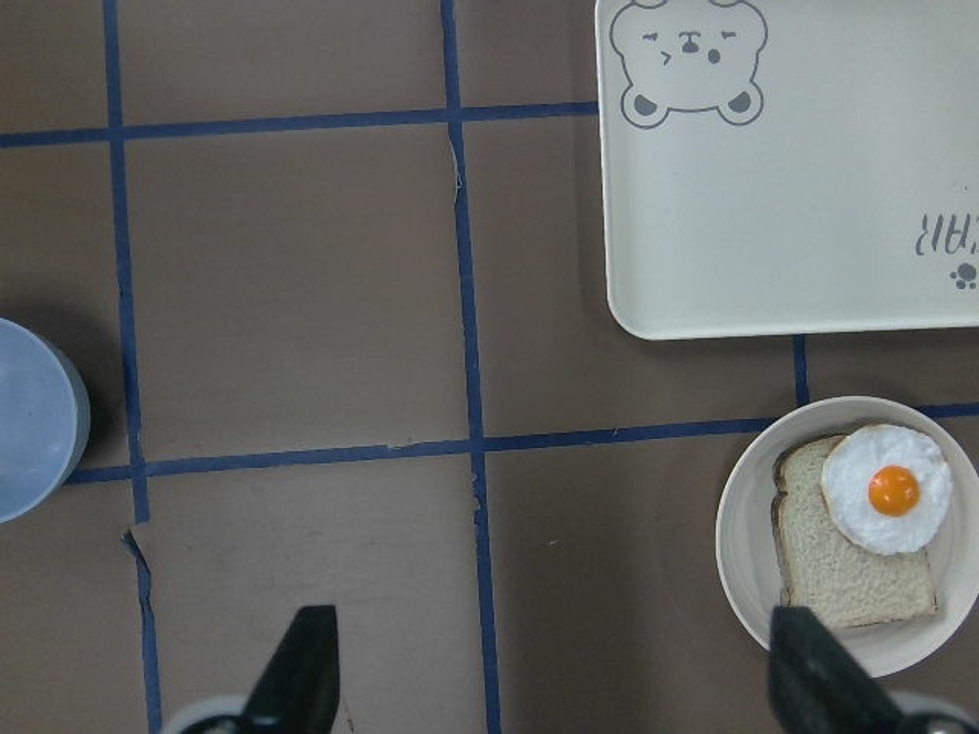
Give me the depth of the bread. Measure in cm. Just the number.
50.2
Should you shift left or right to be lined up with the bread?
right
